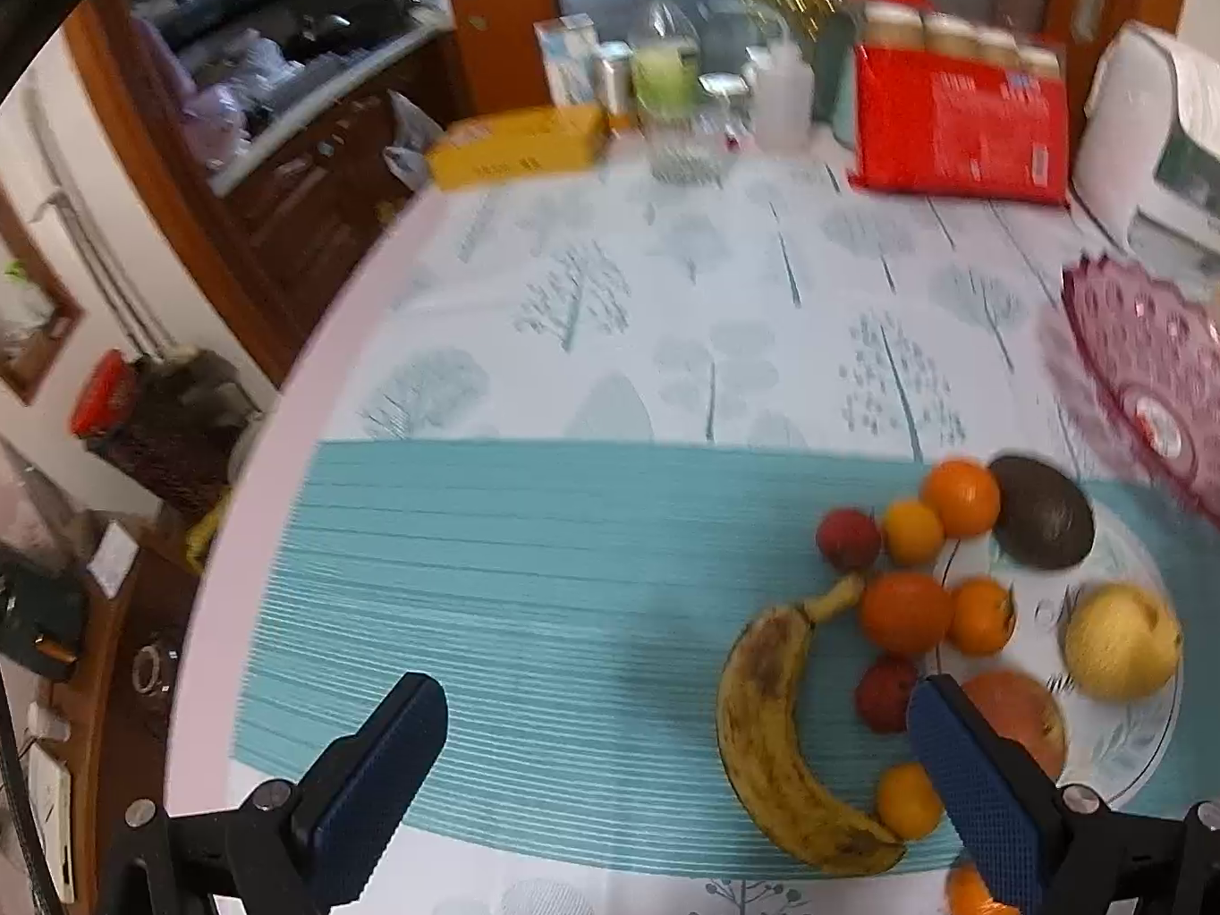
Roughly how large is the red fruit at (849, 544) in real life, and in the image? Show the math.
True span ≈ 3.1 cm
Opposite edges: (849, 508), (849, 571)
Apparent span = 571 - 508 = 63 px
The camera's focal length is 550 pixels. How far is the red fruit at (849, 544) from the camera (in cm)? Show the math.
Depth = focal length × true span / apparent span = 550 × 3.1 / 63 = 27.1 cm
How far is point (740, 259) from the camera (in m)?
0.395
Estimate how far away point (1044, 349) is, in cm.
34.9
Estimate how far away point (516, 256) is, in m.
0.415
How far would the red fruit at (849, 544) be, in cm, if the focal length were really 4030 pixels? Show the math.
Depth = focal length × true span / apparent span = 4030 × 3.1 / 63 = 198.3 cm
